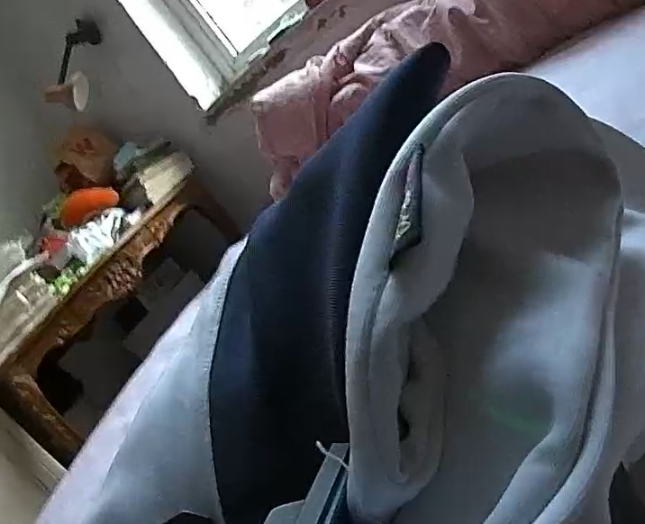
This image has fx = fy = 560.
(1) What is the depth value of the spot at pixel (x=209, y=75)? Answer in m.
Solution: 1.73m.
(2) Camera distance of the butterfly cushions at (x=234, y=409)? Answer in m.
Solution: I can't tell, because I don't see any butterfly cushions.
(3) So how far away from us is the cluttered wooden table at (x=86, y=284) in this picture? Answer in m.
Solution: 1.40m.
